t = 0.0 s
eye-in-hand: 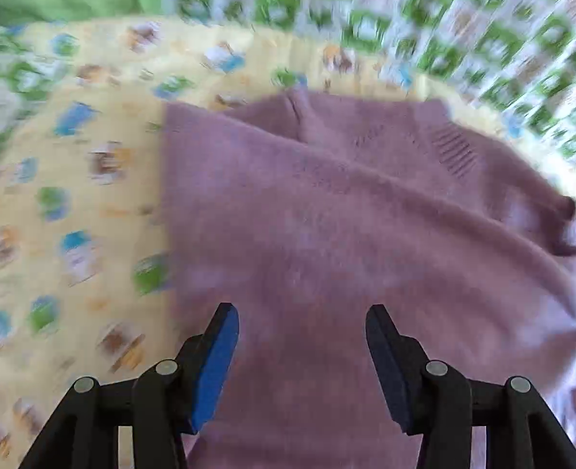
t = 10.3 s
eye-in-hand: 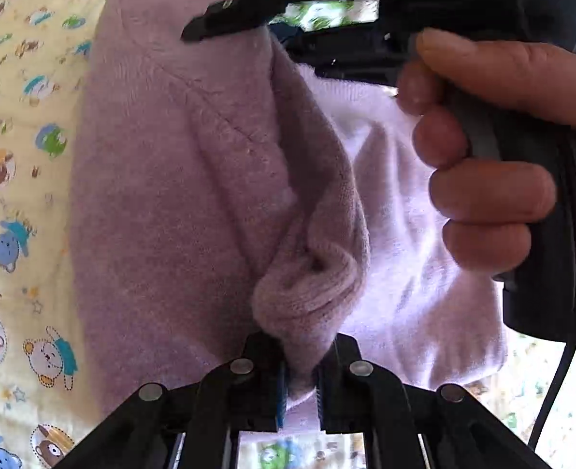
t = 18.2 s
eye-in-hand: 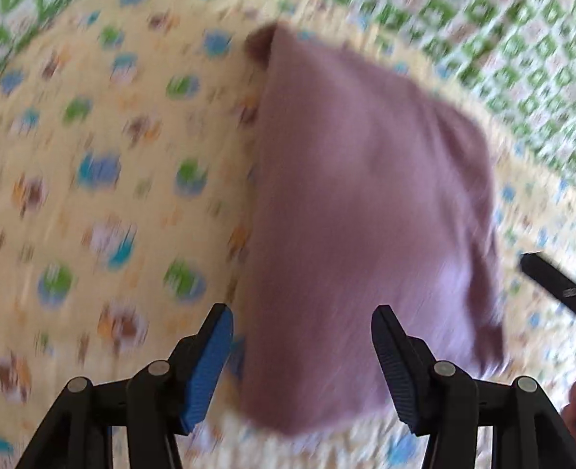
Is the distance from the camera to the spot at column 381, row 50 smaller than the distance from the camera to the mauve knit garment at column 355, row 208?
no
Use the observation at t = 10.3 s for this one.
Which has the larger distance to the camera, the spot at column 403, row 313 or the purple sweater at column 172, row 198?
spot at column 403, row 313
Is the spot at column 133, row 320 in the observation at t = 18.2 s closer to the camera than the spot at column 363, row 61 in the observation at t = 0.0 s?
yes
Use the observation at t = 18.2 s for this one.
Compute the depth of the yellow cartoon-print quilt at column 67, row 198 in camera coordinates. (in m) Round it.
0.16
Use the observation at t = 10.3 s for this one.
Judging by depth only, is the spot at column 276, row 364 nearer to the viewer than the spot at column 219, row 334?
yes
